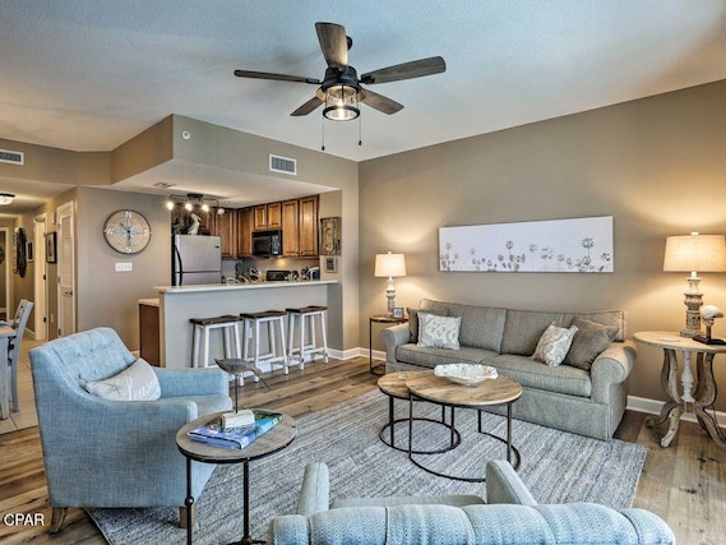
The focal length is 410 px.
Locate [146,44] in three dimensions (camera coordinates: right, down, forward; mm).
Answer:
(-1410, -1484, 2643)

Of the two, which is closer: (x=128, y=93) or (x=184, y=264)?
(x=128, y=93)

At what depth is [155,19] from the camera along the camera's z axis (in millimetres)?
2391

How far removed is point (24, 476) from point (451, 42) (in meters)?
3.89

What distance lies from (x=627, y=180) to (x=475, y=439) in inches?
105

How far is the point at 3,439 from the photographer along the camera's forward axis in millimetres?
3077

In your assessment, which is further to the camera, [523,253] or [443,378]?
[523,253]

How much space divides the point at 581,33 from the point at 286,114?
2483mm

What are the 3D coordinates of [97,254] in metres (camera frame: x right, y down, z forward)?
(-3.47, -0.23, 5.31)

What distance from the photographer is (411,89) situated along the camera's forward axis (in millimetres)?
3403

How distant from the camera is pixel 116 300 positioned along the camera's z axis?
5.48m

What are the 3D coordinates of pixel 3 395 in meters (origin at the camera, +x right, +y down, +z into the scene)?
(-3.08, 1.05, 3.47)

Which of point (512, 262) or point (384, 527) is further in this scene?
point (512, 262)

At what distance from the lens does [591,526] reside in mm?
765

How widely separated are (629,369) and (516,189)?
2.06m

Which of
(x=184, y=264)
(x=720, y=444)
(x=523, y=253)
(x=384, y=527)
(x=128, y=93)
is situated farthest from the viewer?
(x=184, y=264)

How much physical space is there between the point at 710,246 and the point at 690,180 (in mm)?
794

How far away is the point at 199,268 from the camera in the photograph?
6.38m

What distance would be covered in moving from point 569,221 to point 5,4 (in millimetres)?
4475

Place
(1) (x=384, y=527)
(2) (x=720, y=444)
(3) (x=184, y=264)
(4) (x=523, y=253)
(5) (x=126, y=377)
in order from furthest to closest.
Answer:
1. (3) (x=184, y=264)
2. (4) (x=523, y=253)
3. (2) (x=720, y=444)
4. (5) (x=126, y=377)
5. (1) (x=384, y=527)

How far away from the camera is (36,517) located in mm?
2135

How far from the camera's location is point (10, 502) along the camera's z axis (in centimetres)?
227

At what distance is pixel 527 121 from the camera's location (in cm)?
421
